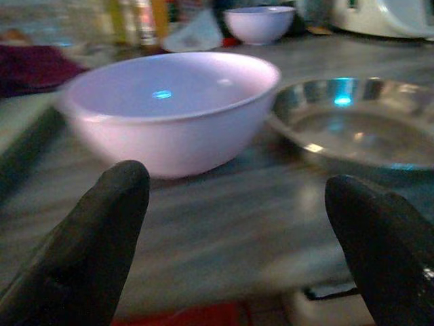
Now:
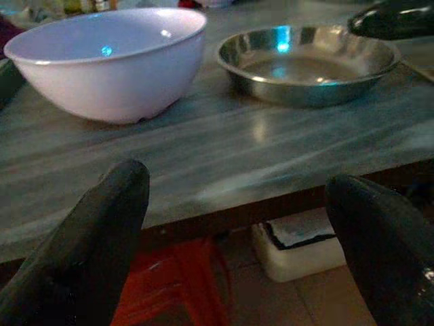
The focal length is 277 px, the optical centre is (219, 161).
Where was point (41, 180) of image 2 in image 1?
hidden
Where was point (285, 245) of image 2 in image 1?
[317, 296]
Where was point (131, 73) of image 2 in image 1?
[190, 136]
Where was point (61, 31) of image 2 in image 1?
[117, 76]
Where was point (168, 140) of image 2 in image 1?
[218, 206]
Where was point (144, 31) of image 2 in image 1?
[199, 78]
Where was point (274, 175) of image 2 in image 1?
hidden
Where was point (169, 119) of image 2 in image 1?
[219, 177]
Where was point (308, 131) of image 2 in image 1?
hidden
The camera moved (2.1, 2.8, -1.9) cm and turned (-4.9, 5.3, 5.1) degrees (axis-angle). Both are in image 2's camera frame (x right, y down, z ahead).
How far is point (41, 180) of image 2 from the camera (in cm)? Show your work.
In image 1: hidden, so can't triangulate
Depth ≈ 17.2 cm
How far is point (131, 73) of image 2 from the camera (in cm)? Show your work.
In image 1: (190, 136)
Lens distortion: small
With the camera's turn undone = (190, 136) rotated by (4.9, -5.3, -5.1) degrees = (160, 115)
Disparity in y = 115 − 73 = 42 px
Pixels from centre = 115 − 161 = -46 px
Depth = (focal length × move down − pixels from centre × move ahead) ÷ disparity = (277 × 2.8 − (-46) × (-1.9)) ÷ 42 = (775.6 − 87.4) ÷ 42 = 688.2 ÷ 42 = 16.4 cm
